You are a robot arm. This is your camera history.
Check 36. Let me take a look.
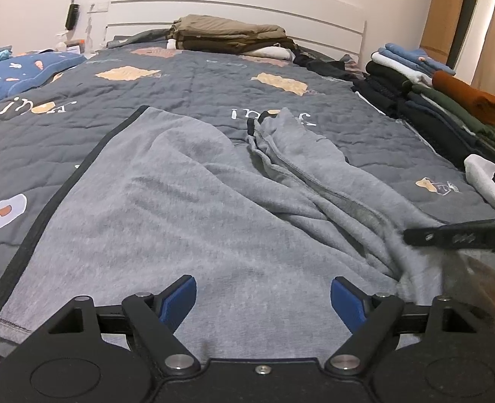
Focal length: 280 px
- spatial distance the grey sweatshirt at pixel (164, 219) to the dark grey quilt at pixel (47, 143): 11.9 inches
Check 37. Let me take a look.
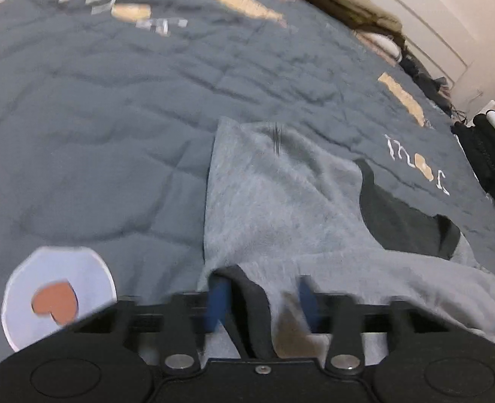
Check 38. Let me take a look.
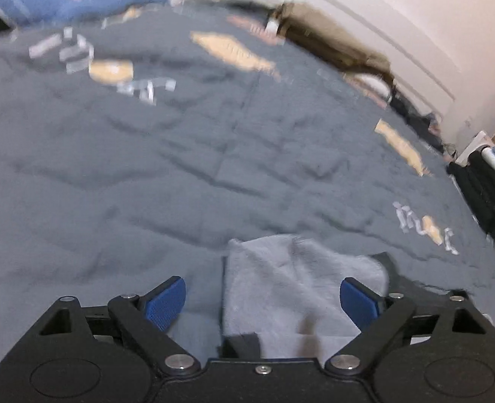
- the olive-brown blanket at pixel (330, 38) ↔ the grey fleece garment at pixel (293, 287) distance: 48.6 inches
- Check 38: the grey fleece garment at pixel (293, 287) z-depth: 7.3 inches
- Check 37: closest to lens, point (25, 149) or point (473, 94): point (25, 149)
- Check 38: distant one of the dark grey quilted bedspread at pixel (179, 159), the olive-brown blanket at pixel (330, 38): the olive-brown blanket
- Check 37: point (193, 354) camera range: 2.5 inches
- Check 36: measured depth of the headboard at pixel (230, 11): 60.0 inches
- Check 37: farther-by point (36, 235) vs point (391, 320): 4.1 inches
